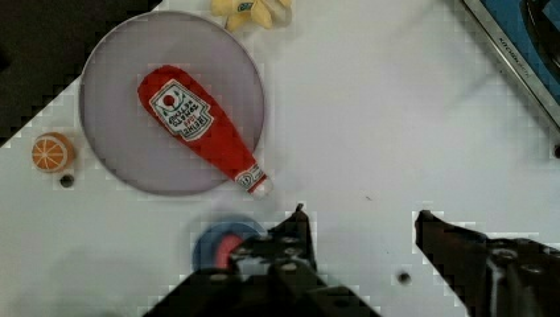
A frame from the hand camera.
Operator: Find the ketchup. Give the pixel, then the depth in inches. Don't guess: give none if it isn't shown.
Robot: [198, 128], 19 in
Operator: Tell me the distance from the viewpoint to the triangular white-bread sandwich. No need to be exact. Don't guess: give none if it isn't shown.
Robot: none
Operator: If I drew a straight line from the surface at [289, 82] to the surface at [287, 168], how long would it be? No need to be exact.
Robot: 4 in
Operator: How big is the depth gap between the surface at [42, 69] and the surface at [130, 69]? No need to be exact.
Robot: 25 in
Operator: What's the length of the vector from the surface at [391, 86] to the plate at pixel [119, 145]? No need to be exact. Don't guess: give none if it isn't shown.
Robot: 14 in
